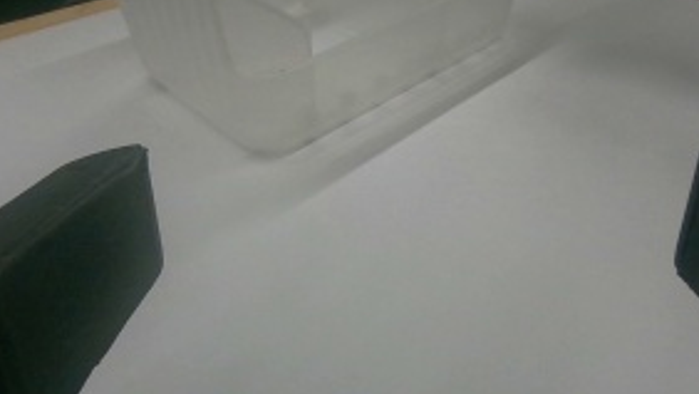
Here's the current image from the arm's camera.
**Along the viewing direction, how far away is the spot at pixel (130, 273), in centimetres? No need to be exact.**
Depth: 8 cm.

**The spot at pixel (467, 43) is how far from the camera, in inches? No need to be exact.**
About 13 in from the camera.

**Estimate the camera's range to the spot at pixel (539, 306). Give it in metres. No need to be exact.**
Maybe 0.20 m.

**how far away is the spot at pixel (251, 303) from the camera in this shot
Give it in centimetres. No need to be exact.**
Its depth is about 21 cm.

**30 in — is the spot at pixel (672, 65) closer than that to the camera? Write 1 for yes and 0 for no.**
1

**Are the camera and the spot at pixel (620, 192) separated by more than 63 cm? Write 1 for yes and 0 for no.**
0

